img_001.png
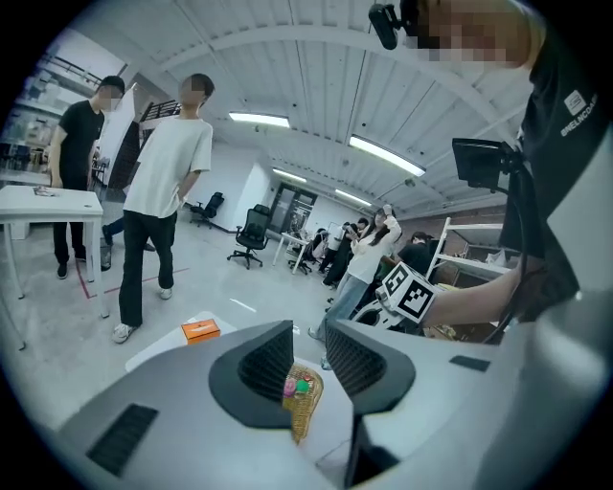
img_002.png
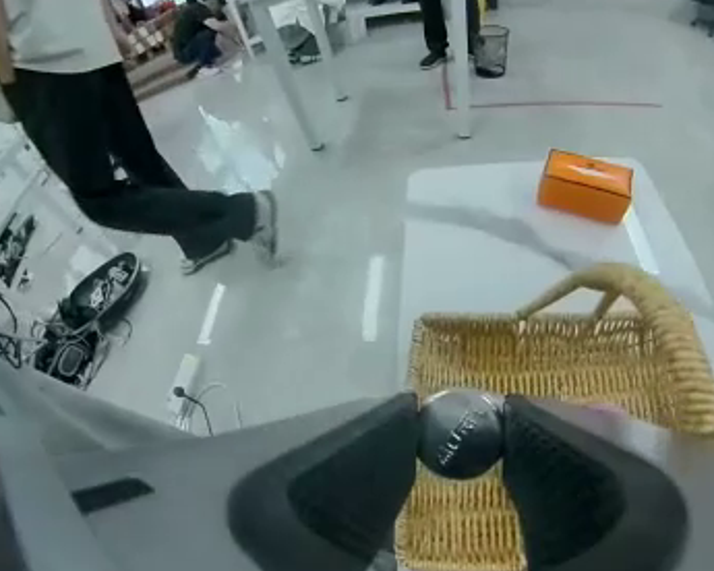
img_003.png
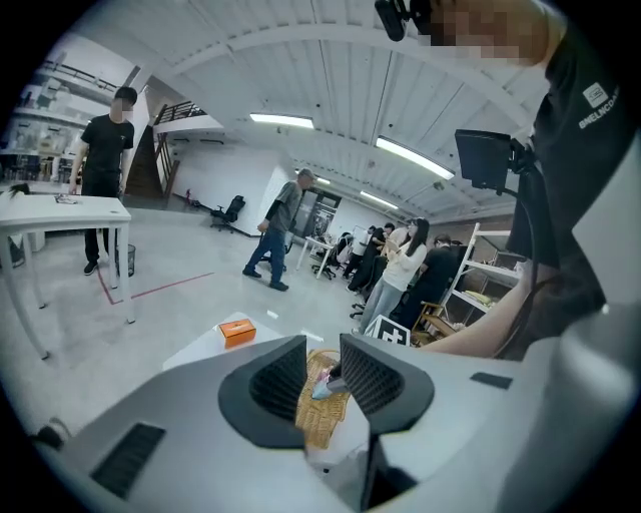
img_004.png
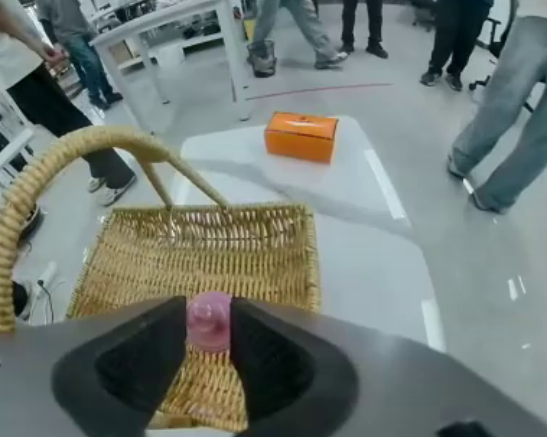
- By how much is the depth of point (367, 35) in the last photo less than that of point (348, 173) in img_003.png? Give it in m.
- 1.88 m
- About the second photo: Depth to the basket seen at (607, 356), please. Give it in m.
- ~0.17 m
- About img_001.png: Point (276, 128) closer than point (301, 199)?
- yes
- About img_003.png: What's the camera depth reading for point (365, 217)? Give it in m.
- ~5.13 m
